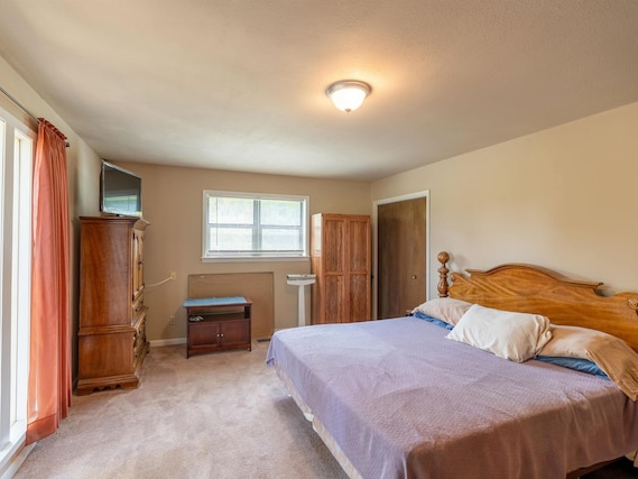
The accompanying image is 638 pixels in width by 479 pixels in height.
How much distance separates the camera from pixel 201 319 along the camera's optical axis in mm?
4057

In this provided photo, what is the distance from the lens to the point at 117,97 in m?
2.26

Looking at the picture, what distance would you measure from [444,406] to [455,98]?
1.97 metres

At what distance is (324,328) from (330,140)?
1.85 metres

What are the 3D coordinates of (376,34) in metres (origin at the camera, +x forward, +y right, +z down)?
(1.58, 0.27, -0.99)

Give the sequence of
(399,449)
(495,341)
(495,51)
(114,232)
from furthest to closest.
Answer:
(114,232) > (495,341) > (495,51) > (399,449)

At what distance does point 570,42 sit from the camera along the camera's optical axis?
167 centimetres

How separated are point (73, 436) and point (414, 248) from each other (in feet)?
13.4

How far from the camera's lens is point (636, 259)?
2.41 metres

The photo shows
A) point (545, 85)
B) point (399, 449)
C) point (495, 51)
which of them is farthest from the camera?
point (545, 85)

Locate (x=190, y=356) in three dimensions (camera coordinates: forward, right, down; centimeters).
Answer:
(391, -157, 142)

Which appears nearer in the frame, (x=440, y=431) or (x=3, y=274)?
(x=440, y=431)

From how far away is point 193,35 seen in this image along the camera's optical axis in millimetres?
1575

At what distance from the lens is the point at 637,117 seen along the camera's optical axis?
2408 mm

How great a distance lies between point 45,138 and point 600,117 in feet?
13.4

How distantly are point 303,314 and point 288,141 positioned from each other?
8.70ft

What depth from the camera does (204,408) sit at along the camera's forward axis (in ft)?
8.97

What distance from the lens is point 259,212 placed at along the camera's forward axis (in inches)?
192

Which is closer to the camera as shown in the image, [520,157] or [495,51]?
[495,51]

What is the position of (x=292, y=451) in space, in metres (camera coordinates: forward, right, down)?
(2.20, -0.18, 1.43)

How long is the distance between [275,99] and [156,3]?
102 cm

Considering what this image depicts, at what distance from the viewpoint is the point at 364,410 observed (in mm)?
1666

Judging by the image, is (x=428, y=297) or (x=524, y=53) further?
(x=428, y=297)
